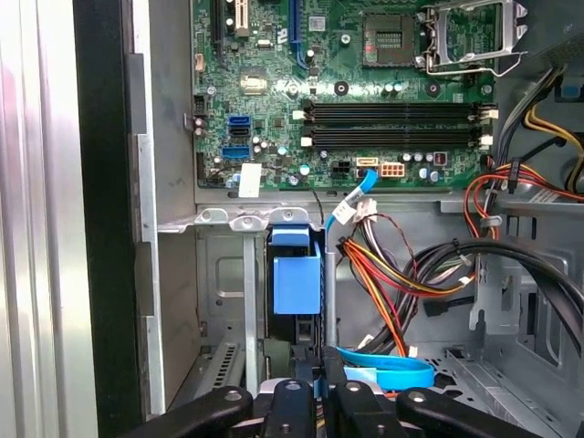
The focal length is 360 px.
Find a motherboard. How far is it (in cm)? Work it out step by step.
Pixel: (317, 90)
Opposite edges: (193, 94), (493, 94)
Size in the image = 493 - 193 = 300 px
Real size ~ 24.3 cm
Distance from the camera = focal length * real size / size in the image = 360 * 24.3 / 300 = 29.2 cm
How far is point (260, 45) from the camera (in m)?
0.289
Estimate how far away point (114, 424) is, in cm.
15.2
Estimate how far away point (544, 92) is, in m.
0.276
